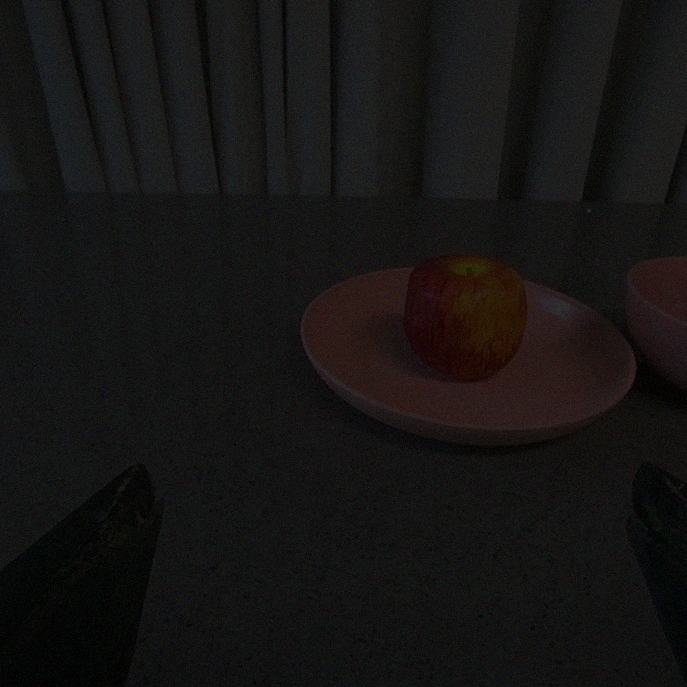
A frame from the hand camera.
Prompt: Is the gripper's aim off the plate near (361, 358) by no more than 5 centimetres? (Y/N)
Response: N

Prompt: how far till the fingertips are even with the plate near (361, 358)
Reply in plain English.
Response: About 22.4 centimetres, forward only.

